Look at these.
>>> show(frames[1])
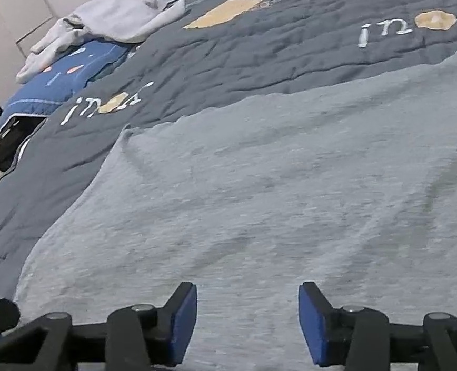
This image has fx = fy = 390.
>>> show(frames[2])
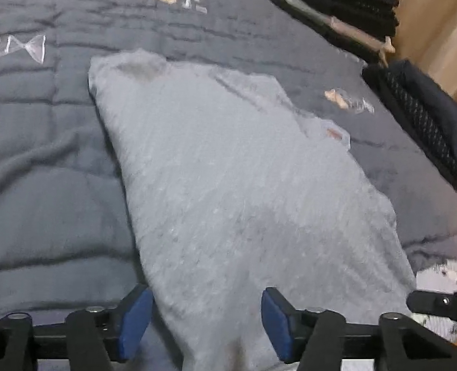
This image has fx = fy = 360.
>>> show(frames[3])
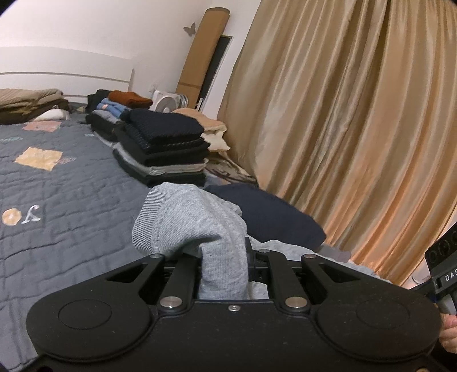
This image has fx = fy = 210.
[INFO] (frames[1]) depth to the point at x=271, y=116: 15.2in
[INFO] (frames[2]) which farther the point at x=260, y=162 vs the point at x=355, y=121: the point at x=355, y=121
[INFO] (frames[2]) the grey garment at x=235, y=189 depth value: 9.3in
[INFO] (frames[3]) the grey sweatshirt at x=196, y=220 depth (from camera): 3.6in
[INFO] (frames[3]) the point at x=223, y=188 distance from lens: 22.7in
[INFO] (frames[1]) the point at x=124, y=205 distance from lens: 14.0in
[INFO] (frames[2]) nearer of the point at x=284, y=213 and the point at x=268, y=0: the point at x=284, y=213
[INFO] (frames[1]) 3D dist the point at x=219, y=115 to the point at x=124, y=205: 5.9in
